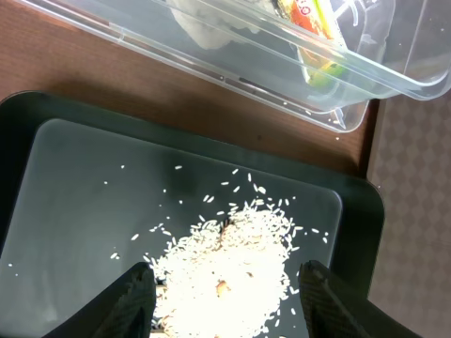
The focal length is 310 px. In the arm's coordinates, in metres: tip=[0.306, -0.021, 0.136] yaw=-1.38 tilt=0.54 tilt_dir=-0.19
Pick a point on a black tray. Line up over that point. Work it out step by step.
Black tray: at (49, 220)
Where the gripper would land: (181, 221)
Gap right in the picture ≈ -0.094 m
Gap up in the picture ≈ 0.002 m
Picture right, in the arm's axes = (cos(yaw), sin(yaw)) = (cos(-1.38), sin(-1.38)) = (0.190, -0.982)
Picture up, in the arm's axes = (-sin(yaw), cos(yaw)) = (0.982, 0.190)
Move = gap right · picture right + gap up · picture up = -0.094 · (0.190, -0.982) + 0.002 · (0.982, 0.190) = (-0.016, 0.093) m
Target = tip + move = (0.306, -0.021) + (-0.016, 0.093) = (0.290, 0.072) m
Length of the move = √((-0.016)² + 0.093²) = 0.094 m
Lined up before the move (within 0.02 m)? 0.094 ≥ 0.02, so no
